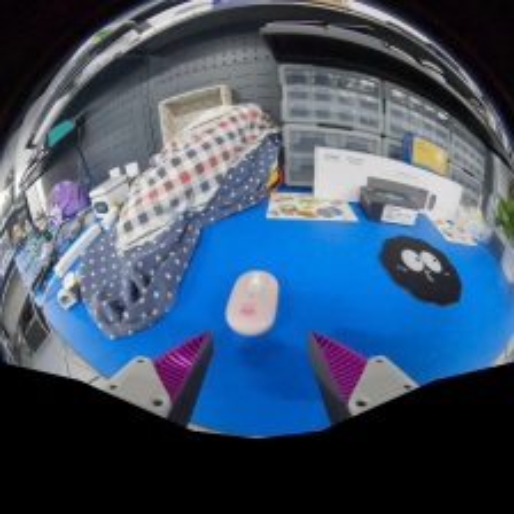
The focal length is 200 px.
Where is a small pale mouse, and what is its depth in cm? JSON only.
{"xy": [253, 301], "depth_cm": 23.1}
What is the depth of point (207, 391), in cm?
17.6
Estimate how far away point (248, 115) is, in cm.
43.6
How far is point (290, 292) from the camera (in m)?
0.278
